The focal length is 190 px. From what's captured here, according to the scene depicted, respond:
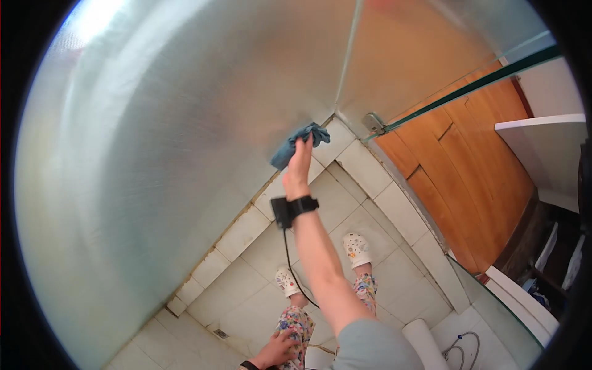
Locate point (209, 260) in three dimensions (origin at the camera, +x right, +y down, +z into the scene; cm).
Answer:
(-45.4, 35.4, 78.3)

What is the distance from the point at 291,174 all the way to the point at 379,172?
40.6cm

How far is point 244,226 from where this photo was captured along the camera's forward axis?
0.75 m

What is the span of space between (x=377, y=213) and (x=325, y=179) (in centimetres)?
26.5

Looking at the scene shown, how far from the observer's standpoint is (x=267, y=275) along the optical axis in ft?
2.81

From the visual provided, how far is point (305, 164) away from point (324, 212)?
40.0 cm

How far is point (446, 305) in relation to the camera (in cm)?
78.8

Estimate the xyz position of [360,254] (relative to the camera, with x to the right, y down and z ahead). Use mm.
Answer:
(237, 287, 734)

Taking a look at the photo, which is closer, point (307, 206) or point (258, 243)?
point (307, 206)

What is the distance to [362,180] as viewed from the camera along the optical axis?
2.291ft

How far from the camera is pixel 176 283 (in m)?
0.78

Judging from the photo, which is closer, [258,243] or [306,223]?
[306,223]

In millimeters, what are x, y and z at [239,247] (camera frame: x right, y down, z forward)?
(-282, 264, 766)

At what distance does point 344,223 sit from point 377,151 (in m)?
0.33

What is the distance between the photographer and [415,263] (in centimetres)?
77.0

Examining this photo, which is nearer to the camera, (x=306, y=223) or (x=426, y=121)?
(x=306, y=223)

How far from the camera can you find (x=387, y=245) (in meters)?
0.79

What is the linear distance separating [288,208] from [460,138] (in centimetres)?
95.1

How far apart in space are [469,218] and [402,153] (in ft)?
1.98

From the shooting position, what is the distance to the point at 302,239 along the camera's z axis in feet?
1.28

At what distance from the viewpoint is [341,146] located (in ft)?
2.22
